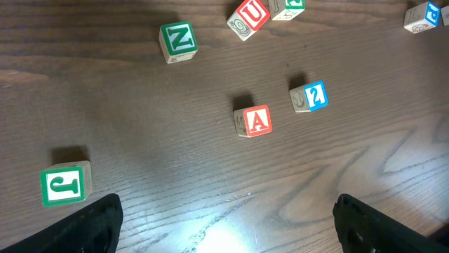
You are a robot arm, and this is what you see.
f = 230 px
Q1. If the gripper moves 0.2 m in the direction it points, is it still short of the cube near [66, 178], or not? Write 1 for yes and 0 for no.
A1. 0

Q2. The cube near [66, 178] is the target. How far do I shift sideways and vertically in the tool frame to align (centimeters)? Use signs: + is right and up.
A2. -13.1, -4.8

